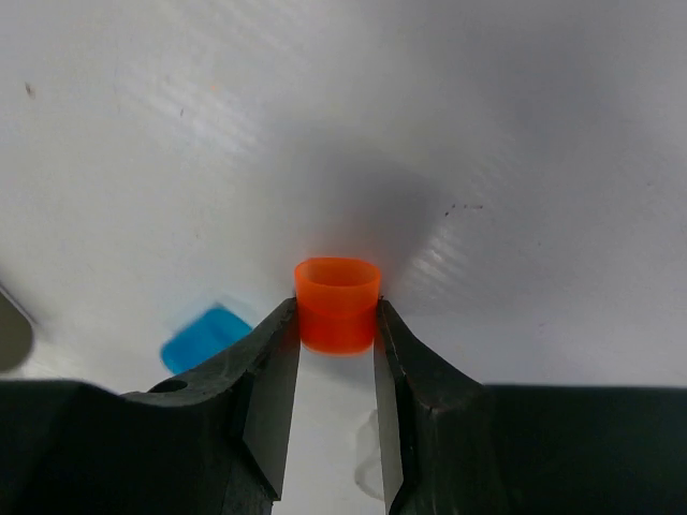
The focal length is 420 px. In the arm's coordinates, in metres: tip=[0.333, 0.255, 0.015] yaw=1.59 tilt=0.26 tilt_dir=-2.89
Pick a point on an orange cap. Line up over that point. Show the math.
Orange cap: at (337, 289)
Spot straight below the gripper: (336, 308)
Error right in the image ≈ 0.002 m
Error up in the image ≈ 0.020 m
Image right, in the arm's axes = (cos(yaw), sin(yaw)) = (cos(1.59), sin(1.59)) = (-0.019, 1.000)
Image up, in the arm's axes = (-sin(yaw), cos(yaw)) = (-1.000, -0.019)
Move = error right × image right + error up × image up = 0.002 × (-0.019, 1.000) + 0.020 × (-1.000, -0.019) = (-0.020, 0.002) m
Target = tip + move = (0.333, 0.255) + (-0.020, 0.002) = (0.313, 0.257) m
Distance to move = √((-0.020)² + 0.002²) = 0.02010 m
Already lined up (within 0.02 m)? 0.02010 ≥ 0.02, so no
